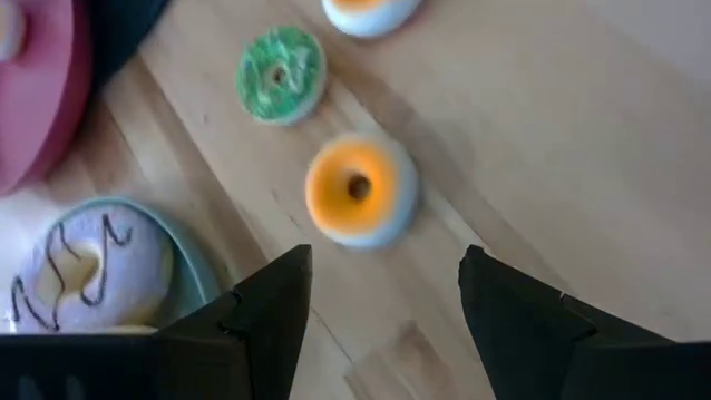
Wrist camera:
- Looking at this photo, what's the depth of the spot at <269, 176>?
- 19.0 centimetres
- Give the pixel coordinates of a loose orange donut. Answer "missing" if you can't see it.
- <358, 189>
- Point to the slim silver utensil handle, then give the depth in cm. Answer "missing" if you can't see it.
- missing
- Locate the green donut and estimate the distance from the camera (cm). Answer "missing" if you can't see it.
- <281, 72>, 17.4 centimetres
